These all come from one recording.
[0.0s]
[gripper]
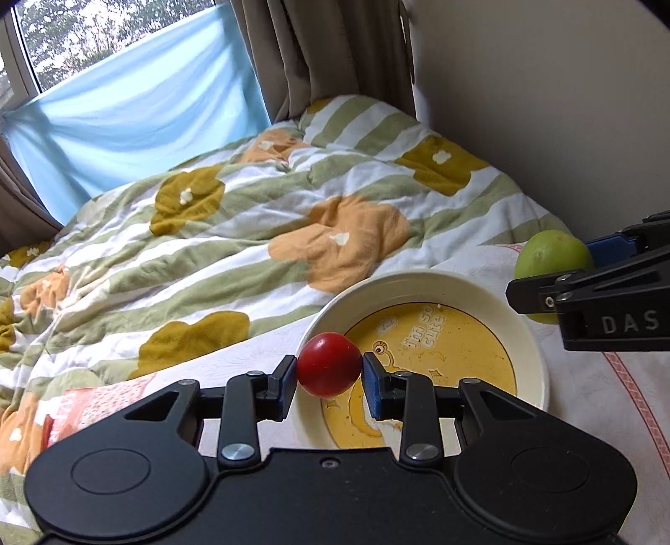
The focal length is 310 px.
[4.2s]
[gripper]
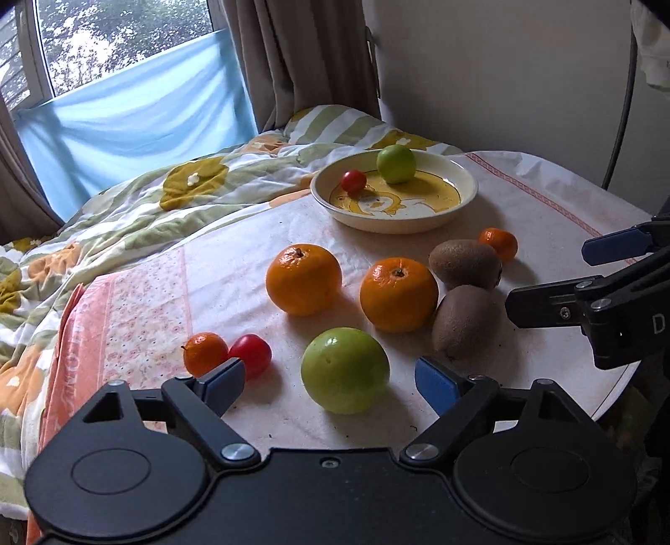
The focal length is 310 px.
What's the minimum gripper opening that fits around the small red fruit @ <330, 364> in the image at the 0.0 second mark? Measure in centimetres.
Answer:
3.1 centimeters.
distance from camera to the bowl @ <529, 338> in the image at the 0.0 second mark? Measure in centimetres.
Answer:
21.0 centimeters.
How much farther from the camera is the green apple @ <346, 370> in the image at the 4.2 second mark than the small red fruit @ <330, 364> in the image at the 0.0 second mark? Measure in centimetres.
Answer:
2.9 centimeters.
